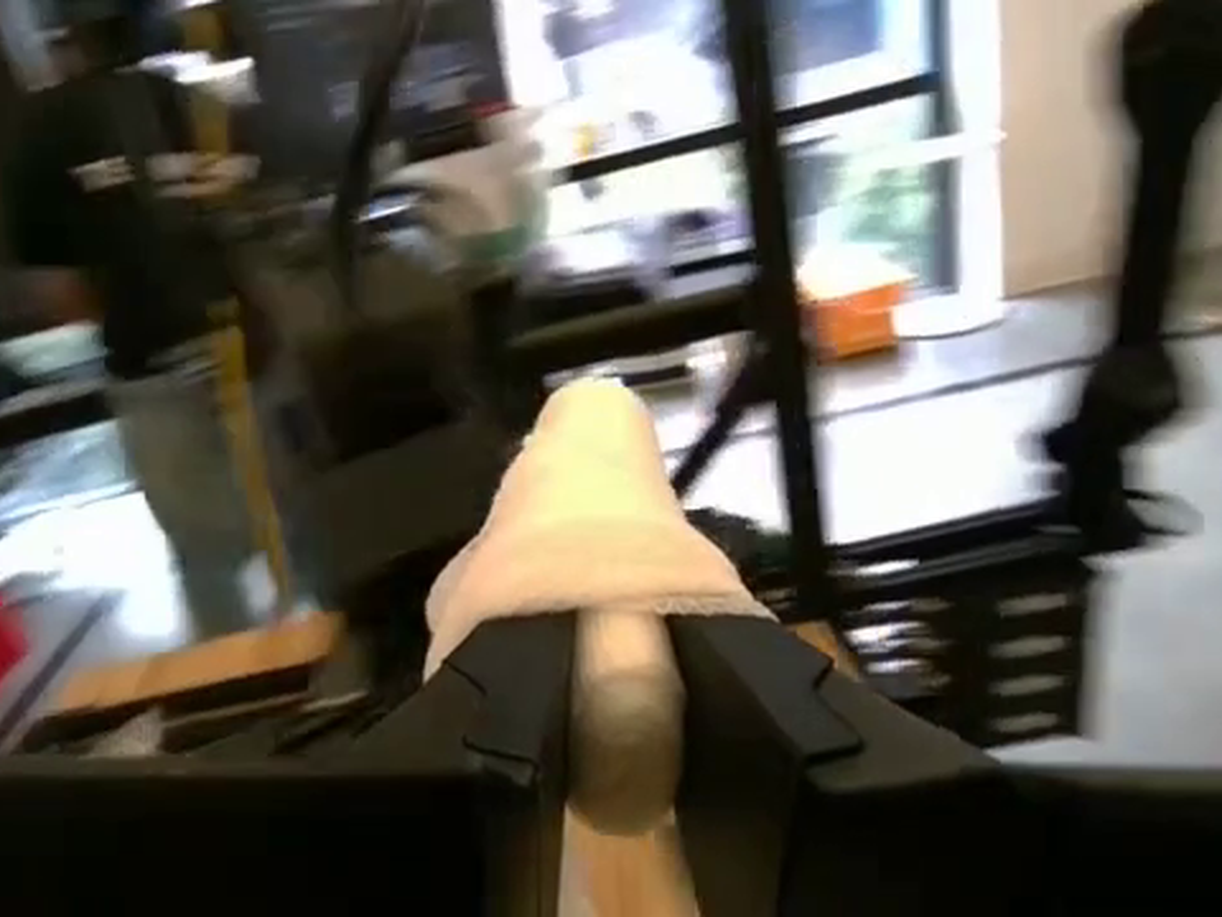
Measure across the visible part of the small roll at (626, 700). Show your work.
Real span ≈ 2.3 cm
Opposite edges: (621, 834), (631, 608)
Span in the image = √((631 - 621)² + (834 - 608)²) = 226 px
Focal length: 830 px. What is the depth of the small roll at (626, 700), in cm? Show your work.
Depth = focal length × real span / span in the image = 830 × 2.3 / 226 = 8.4 cm
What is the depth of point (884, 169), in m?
3.126
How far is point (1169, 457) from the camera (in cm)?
197.5
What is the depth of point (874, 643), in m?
0.694
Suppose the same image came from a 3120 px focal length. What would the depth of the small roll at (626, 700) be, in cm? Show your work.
Depth = focal length × real span / span in the image = 3120 × 2.3 / 226 = 31.8 cm
